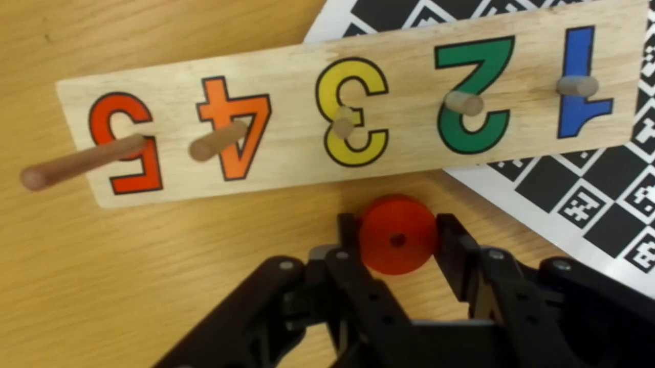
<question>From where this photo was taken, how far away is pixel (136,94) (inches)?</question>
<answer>5.6 in from the camera.</answer>
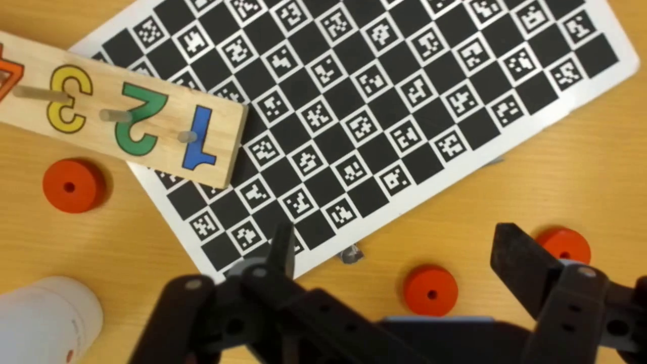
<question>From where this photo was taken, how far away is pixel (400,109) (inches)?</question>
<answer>9.0 in from the camera.</answer>
